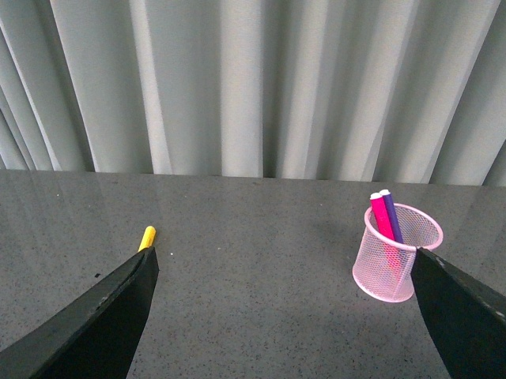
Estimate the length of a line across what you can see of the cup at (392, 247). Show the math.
True size ≈ 12.6 cm
Endpoints: (369, 295), (412, 208)
Size in pixels = √((412 - 369)² + (295 - 208)²) = 97 px
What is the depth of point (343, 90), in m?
0.607
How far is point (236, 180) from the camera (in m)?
0.661
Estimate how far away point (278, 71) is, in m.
0.589
